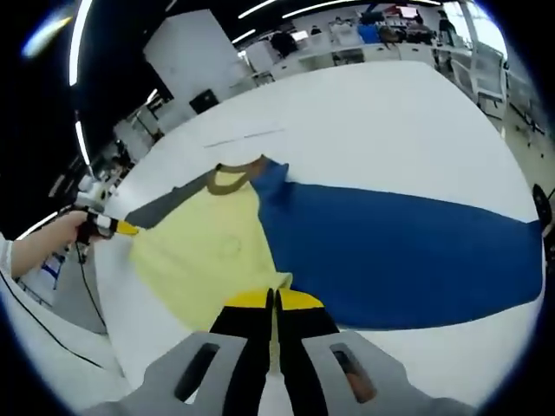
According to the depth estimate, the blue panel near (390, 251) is 5 inches from the camera.
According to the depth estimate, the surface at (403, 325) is 3 inches from the camera.
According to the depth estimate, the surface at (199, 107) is 88 inches from the camera.
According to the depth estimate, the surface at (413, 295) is 4 inches from the camera.
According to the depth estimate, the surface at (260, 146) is 13 inches from the camera.
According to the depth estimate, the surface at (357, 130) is 10 inches from the camera.
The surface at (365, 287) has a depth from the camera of 5 inches.
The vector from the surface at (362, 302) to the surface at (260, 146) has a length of 12 inches.
